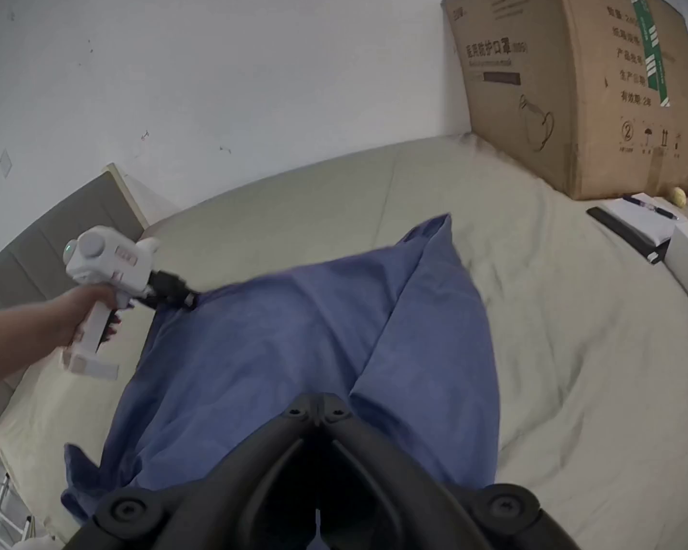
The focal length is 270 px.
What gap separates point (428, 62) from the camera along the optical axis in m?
0.73

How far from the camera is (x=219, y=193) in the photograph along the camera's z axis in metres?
1.06

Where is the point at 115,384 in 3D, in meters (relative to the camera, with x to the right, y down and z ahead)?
(-0.362, 0.177, 0.312)

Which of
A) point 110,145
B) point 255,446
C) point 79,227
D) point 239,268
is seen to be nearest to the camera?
point 255,446

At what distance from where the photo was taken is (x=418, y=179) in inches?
23.21

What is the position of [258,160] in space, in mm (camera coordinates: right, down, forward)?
(-321, -448, 970)

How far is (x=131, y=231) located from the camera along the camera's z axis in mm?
1011

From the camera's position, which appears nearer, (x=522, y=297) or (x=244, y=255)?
(x=522, y=297)

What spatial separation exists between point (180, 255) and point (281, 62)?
725 mm

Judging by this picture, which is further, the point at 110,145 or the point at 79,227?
the point at 110,145

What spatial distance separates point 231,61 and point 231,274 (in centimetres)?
82.2

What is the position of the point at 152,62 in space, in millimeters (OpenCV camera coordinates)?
(-716, -849, 671)

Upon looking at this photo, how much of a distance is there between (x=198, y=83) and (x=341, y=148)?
608mm

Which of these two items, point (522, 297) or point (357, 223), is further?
point (357, 223)

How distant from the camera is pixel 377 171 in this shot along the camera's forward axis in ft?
2.29

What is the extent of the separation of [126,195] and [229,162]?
1.933 feet

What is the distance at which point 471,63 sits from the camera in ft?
2.09

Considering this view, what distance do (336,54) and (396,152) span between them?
40.6cm

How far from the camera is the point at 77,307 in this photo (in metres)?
0.22

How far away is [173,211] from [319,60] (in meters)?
0.92

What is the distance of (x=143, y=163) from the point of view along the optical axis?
3.096 ft

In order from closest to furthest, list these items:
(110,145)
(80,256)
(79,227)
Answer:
(80,256), (79,227), (110,145)

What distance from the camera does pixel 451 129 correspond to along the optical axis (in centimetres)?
87.5
